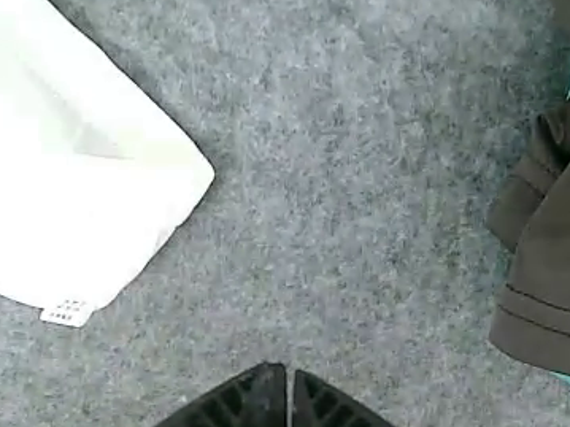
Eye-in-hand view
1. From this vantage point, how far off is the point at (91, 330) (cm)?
24.5cm
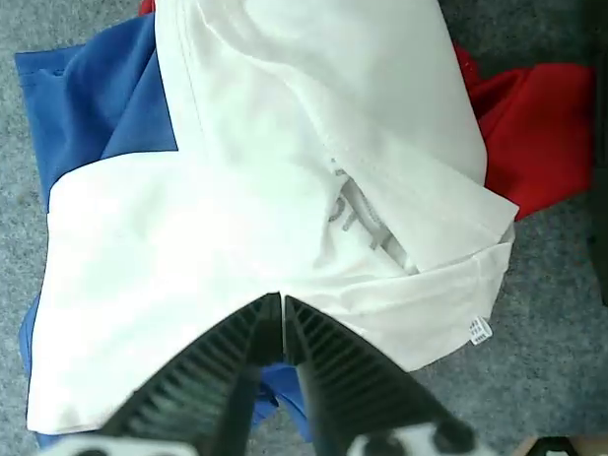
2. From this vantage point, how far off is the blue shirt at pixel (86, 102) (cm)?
20.5cm
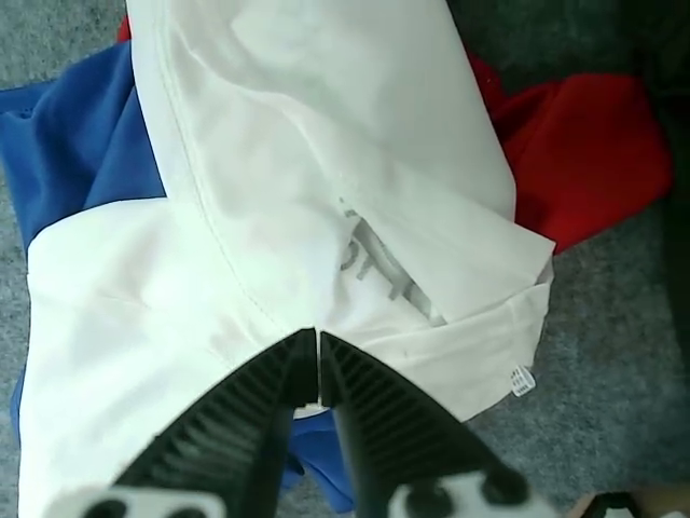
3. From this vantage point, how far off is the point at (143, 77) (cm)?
18.4cm
